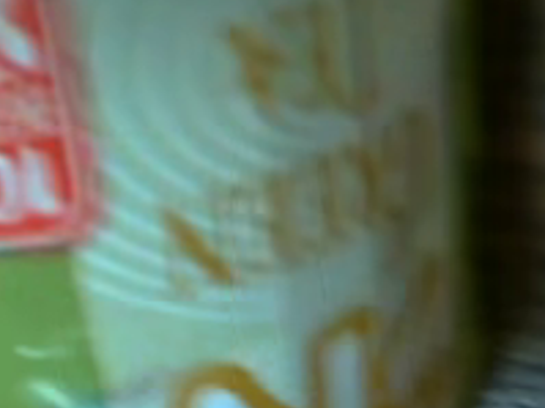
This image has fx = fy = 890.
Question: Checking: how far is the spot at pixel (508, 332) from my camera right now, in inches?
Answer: Maybe 3.6 in.

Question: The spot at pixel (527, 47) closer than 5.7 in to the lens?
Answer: yes

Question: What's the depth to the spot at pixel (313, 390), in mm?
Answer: Roughly 64 mm from the viewpoint.

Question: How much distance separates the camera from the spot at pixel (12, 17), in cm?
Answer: Depth: 5.1 cm.

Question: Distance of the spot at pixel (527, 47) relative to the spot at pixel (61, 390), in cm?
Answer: They're about 4.9 cm apart.

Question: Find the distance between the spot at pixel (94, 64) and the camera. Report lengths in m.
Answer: Close to 0.052 m.

